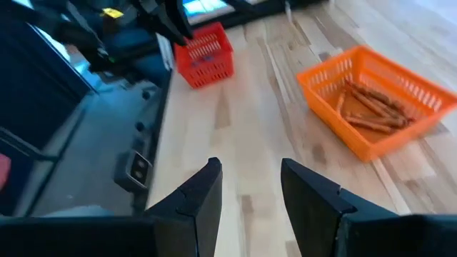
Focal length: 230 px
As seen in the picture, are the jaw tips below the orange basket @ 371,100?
Yes.
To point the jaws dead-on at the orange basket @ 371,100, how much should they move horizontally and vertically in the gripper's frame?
Right: 7.3in, down: 0.9in.
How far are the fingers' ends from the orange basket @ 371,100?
Roughly 11.5in.
